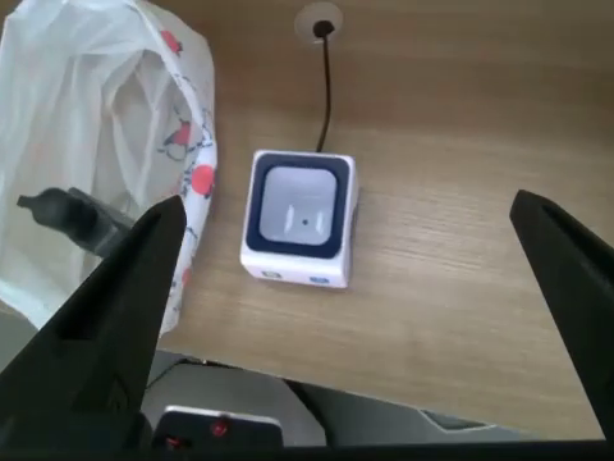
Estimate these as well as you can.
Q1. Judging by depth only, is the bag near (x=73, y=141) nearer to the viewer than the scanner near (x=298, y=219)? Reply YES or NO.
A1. NO.

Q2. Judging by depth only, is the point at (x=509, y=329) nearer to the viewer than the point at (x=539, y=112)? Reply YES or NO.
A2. YES.

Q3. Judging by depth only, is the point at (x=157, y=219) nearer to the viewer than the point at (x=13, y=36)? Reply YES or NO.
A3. YES.

